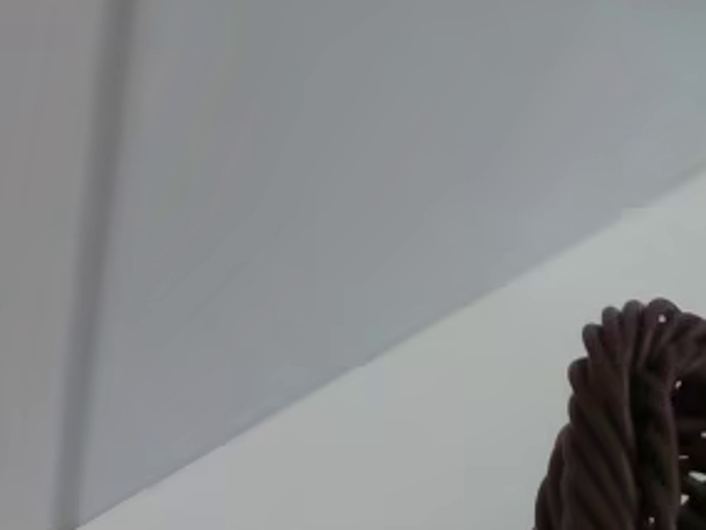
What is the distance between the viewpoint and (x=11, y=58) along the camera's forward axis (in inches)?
14.68

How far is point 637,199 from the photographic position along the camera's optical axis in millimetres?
771

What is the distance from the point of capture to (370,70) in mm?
510

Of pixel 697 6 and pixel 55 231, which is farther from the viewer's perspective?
pixel 697 6

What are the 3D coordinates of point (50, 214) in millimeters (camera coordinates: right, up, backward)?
(-84, 14, -416)

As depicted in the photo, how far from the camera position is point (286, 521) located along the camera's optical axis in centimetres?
54.5

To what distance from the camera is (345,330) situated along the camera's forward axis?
0.600m

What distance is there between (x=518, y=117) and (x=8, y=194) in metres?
0.276

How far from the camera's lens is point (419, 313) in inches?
25.69

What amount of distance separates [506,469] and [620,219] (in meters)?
0.216

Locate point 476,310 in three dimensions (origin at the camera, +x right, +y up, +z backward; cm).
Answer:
(5.6, -2.1, -68.7)

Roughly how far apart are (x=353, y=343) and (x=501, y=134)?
0.340ft

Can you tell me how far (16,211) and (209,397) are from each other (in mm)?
150

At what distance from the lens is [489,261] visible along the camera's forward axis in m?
0.678

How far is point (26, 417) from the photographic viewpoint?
1.502ft

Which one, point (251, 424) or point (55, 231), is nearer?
point (55, 231)

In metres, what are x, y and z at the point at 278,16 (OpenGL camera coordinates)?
(-0.022, 0.074, -0.453)

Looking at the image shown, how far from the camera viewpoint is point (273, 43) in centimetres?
45.8

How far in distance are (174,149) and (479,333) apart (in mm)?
260

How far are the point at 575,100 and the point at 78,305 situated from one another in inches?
11.36
